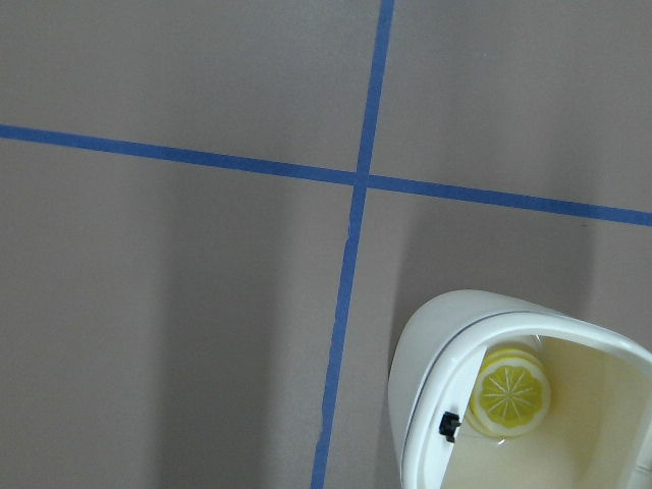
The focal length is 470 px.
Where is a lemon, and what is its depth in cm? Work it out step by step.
Pixel: (514, 396)
Edges: (498, 437), (526, 351)
Size in the image = √((526 - 498)² + (437 - 351)²) = 90 px
Actual size ≈ 6.7 cm
Distance from the camera = focal length · actual size / size in the image = 470 · 6.7 / 90 = 35.0 cm
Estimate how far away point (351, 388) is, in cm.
36.5
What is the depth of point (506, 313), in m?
0.232
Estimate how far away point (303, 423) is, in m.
0.367
